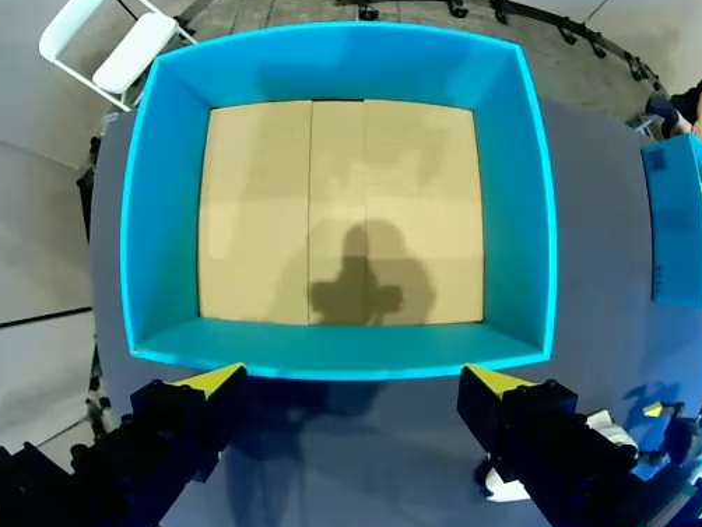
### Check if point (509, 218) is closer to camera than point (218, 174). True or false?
true

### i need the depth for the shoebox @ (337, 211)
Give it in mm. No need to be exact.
~338 millimetres

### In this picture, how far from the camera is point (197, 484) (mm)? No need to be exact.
~352 millimetres

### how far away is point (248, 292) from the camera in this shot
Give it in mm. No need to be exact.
~341 millimetres

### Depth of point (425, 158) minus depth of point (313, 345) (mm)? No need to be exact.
~73 millimetres

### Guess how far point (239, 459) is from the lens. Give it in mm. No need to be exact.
~350 millimetres

